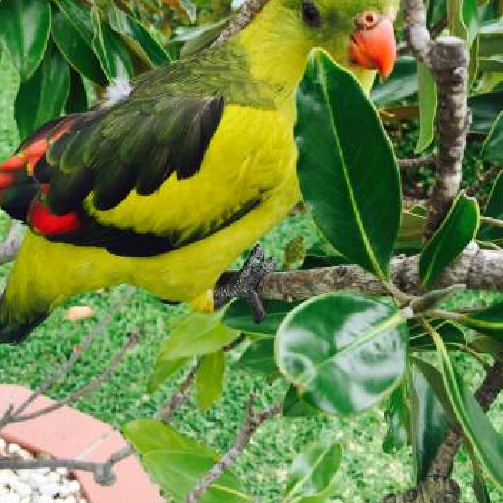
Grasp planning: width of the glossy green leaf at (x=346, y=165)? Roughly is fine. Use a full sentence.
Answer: The glossy green leaf at (x=346, y=165) measures 50 mm across.
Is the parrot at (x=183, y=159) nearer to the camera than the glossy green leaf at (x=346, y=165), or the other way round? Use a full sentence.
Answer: Between the glossy green leaf at (x=346, y=165) and the parrot at (x=183, y=159), the one that comes first in depth is the glossy green leaf.
